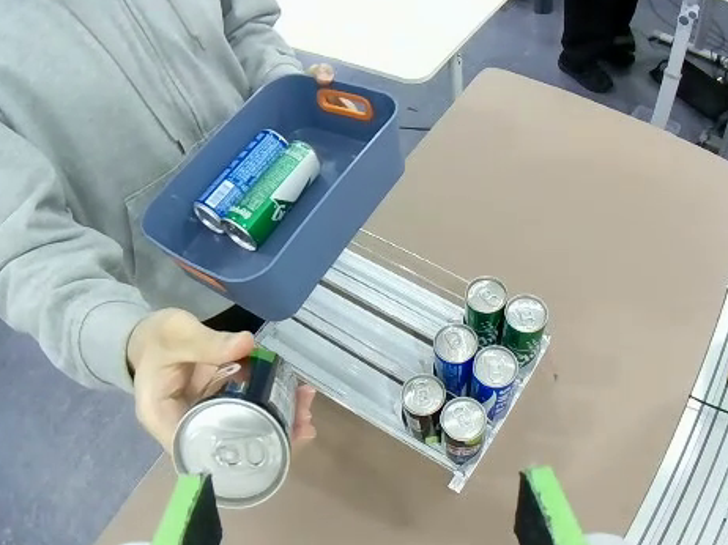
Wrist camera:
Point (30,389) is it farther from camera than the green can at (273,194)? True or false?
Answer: true
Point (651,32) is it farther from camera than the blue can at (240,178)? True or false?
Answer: true
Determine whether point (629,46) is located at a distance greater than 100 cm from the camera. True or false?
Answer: true
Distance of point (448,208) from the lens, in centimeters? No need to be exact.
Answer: 93 cm
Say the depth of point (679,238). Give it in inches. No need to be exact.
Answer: 33 in
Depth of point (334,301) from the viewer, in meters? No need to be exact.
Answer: 0.86 m
